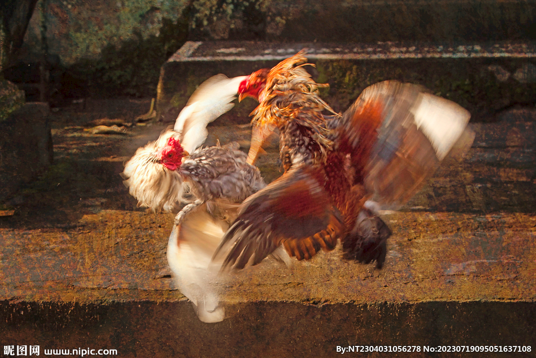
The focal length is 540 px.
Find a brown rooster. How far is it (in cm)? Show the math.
Location: (336, 164)
Edges: (214, 255), (442, 98)
Span in pixels = √((442 - 214)² + (255 - 98)²) = 277 px
Real span ≈ 53.0 cm
Distance = focal length · real span / span in pixels = 540 · 53.0 / 277 = 103.3 cm
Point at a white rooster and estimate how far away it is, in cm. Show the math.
Location: (201, 182)
Edges: (199, 317), (205, 81)
Span in pixels = √((205 - 199)² + (317 - 81)²) = 236 px
Real span ≈ 50.7 cm
Distance = focal length · real span / span in pixels = 540 · 50.7 / 236 = 116.0 cm
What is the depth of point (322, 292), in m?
1.302
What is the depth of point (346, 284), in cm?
132.3
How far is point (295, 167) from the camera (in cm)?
102.8
